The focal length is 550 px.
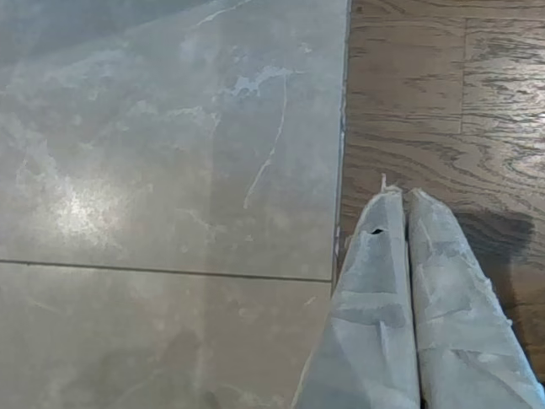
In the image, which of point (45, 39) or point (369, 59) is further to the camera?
point (45, 39)

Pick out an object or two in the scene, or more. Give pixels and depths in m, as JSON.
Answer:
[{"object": "grey tiles", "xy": [74, 211], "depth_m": 0.653}]

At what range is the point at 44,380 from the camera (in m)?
0.655

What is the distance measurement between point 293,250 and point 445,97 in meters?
0.239

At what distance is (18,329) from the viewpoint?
0.663 m

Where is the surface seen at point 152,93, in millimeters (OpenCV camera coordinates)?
(-129, -124, 644)

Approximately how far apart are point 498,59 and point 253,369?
440 millimetres

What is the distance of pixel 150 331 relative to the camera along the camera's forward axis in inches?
24.82

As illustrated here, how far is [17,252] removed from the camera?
0.665 meters

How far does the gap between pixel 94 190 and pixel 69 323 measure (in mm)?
155

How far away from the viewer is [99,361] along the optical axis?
64.1cm

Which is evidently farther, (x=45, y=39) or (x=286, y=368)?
(x=45, y=39)

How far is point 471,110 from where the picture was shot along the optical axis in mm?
579

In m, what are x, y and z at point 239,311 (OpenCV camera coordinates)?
(-0.033, 0.121, 0.613)

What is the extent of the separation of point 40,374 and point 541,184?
608 mm

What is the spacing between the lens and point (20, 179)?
2.192 ft

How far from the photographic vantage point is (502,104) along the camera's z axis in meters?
0.573
